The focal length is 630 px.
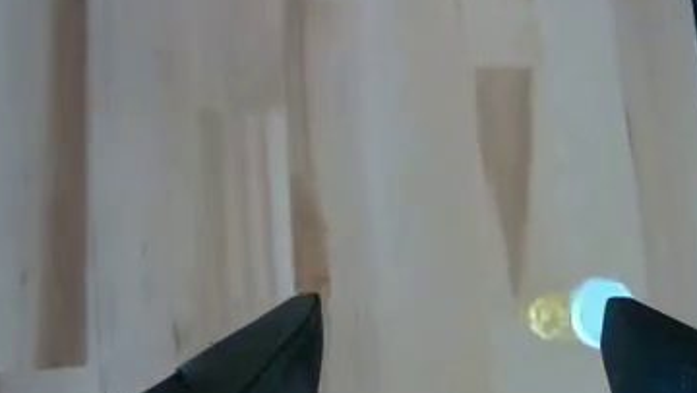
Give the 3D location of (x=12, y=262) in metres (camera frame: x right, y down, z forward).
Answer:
(-0.143, 0.029, 0.284)

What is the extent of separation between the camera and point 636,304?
0.317ft

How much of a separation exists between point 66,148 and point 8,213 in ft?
0.121

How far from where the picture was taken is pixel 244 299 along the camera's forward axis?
0.289 m

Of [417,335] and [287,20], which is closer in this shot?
[417,335]

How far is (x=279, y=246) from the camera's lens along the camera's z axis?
29.4 centimetres

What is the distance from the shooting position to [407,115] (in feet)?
1.020

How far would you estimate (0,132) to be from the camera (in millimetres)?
294

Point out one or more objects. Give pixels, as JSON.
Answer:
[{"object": "yellow bottle", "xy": [572, 314]}]

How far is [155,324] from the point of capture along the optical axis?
0.284m

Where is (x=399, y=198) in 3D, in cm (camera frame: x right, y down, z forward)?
(2.5, 0.1, 30.3)

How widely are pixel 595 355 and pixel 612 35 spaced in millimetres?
170

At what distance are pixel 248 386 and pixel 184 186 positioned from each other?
0.767ft

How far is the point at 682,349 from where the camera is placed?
78 mm

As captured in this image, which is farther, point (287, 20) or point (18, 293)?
point (287, 20)

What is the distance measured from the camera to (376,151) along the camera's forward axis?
0.306 meters

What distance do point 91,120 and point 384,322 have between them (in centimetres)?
16.1
